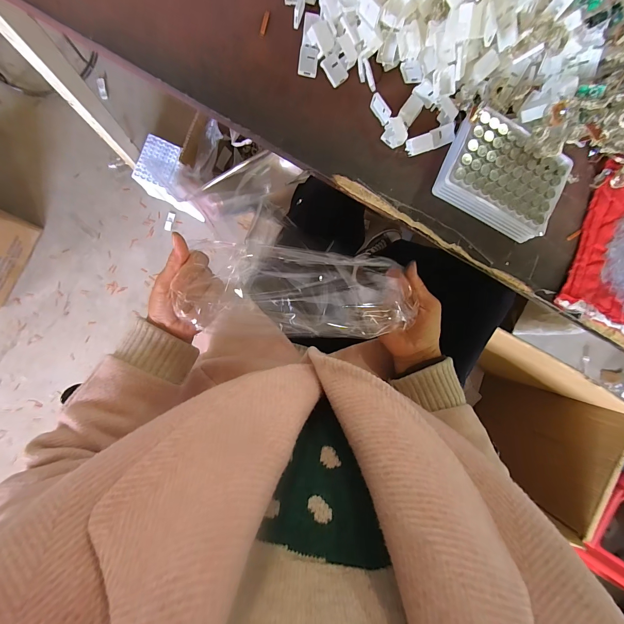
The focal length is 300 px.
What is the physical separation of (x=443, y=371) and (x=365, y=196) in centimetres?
22.5

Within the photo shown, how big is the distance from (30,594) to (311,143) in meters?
0.380

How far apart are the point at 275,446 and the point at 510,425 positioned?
0.974 meters

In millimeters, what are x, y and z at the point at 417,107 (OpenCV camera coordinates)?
(114, -220, 328)

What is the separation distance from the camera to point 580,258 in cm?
37.6

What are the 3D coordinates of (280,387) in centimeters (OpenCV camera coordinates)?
(-2.3, 5.4, 21.9)

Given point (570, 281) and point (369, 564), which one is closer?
point (369, 564)

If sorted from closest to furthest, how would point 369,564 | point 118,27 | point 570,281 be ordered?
point 369,564 < point 118,27 < point 570,281

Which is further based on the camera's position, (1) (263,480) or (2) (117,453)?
(2) (117,453)

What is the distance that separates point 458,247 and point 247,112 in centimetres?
27.5

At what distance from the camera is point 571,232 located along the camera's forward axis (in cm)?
37.8

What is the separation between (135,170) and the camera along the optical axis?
822 mm

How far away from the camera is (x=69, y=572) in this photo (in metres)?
0.142

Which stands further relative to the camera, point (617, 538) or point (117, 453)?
point (617, 538)

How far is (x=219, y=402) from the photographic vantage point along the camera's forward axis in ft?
0.689

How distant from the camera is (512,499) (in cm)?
19.3

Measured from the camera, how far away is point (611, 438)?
2.228 ft

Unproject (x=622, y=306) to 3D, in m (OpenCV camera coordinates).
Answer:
(0.395, -0.008, 0.387)

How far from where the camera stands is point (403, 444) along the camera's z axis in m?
0.183

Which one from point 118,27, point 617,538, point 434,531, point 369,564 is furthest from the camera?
point 617,538

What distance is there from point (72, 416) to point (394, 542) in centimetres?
32.3

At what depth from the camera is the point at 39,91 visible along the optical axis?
0.933 meters

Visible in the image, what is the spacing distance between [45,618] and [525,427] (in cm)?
103.6
